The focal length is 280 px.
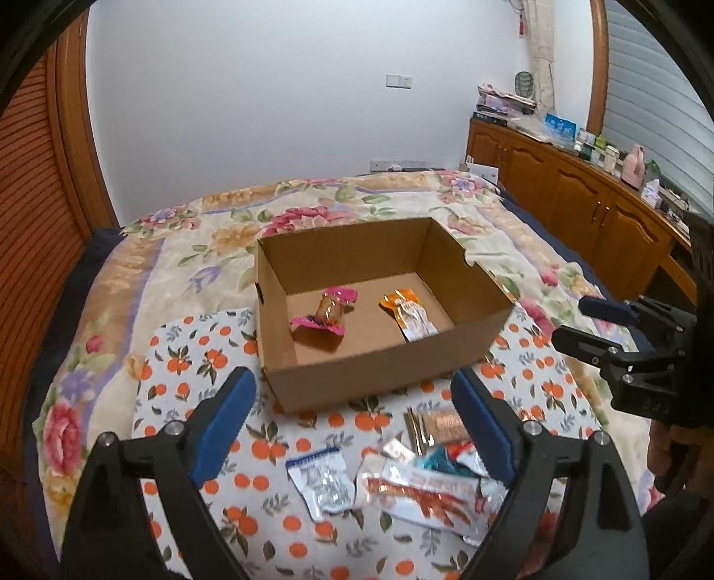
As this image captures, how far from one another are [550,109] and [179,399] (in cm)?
225.5

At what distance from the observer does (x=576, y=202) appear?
3.264 feet

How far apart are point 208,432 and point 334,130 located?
177.4 centimetres

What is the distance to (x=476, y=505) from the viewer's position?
0.226 m

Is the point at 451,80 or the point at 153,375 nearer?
the point at 153,375

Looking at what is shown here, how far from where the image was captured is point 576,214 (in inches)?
39.95

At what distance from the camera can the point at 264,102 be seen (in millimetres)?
1233

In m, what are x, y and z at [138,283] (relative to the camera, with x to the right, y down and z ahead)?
(-0.506, -0.030, 0.496)

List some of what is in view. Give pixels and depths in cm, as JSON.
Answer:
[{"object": "cardboard box", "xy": [357, 375], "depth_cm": 28.7}, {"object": "red-printed white packet", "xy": [423, 492], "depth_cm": 24.1}, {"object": "floral bedspread", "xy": [313, 213], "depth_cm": 78.9}, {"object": "orange-topped packet", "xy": [408, 315], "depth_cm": 44.2}, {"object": "orange-print cloth", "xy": [187, 370], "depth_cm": 36.3}, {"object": "pink-wrapped candy", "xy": [326, 309], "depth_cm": 41.4}]

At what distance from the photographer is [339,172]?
66.54 inches

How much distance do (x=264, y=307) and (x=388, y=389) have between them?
0.188 meters

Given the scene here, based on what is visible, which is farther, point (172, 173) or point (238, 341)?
point (172, 173)

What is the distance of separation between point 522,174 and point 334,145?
1.187 meters

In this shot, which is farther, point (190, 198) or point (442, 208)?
point (190, 198)

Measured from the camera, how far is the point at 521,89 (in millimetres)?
1345

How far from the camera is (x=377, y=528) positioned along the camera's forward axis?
223 millimetres

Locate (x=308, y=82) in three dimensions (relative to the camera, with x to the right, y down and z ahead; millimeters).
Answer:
(-267, -1245, 1221)

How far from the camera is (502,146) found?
4.586 ft
